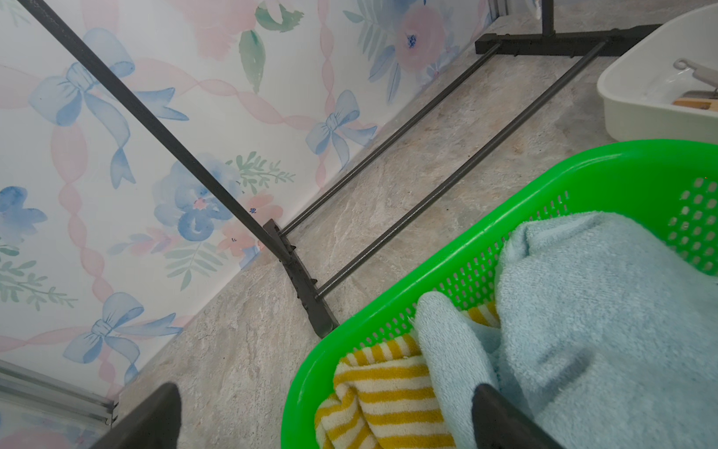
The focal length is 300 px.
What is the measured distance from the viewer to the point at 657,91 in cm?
39.1

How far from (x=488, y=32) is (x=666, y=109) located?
1.690 ft

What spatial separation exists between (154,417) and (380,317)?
20.4cm

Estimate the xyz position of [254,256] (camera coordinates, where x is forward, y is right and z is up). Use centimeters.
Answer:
(58.1, -21.2, -6.0)

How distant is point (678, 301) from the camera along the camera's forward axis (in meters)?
0.171

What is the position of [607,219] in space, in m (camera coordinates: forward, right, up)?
(0.220, 0.169, 0.003)

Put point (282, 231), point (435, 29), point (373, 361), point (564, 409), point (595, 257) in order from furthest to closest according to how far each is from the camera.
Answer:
point (435, 29) > point (282, 231) > point (373, 361) > point (595, 257) > point (564, 409)

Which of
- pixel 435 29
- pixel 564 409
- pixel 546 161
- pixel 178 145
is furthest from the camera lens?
pixel 435 29

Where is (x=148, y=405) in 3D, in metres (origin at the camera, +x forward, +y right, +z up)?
(0.076, -0.058, -0.046)

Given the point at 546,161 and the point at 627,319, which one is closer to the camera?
the point at 627,319

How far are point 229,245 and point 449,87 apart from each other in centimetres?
52.8

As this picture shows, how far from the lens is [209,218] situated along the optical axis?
53.7 cm

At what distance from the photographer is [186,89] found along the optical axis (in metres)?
0.458

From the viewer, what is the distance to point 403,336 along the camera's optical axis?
0.271 m

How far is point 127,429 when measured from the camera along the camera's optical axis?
0.068 meters

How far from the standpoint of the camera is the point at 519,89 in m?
0.531

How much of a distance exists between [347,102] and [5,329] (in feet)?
2.263

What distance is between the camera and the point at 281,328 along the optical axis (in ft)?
1.410

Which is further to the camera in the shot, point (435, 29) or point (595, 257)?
point (435, 29)

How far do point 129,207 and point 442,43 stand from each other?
2.388ft

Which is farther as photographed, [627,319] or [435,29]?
[435,29]

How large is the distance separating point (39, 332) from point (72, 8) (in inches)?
18.24

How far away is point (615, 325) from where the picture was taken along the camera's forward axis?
17.5 cm
